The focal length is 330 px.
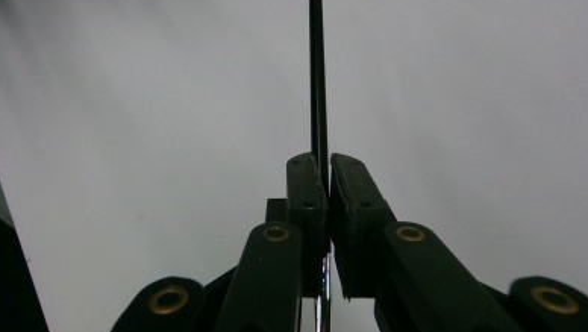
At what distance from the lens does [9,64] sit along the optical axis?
0.808ft

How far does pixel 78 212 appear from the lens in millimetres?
208

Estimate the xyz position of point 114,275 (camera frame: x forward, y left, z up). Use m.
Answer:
(0.196, 0.107, -0.065)

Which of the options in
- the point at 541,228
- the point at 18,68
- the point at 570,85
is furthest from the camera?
the point at 18,68

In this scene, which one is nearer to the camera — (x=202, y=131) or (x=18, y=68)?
(x=202, y=131)

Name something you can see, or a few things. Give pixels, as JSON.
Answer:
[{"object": "rod", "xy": [319, 78]}]

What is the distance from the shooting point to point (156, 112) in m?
0.22

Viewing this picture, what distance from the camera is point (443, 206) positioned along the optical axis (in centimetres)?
19.2

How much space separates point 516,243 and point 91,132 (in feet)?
0.90

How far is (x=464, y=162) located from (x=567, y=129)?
67 mm

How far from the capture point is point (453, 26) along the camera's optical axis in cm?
22.6

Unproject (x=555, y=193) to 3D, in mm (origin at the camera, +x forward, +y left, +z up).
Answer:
(190, -151, -16)

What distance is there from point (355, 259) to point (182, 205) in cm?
15.5

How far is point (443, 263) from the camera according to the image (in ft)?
0.20

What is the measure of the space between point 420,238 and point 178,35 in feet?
0.77

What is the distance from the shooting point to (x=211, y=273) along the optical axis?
0.19 metres

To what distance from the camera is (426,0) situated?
0.23 meters
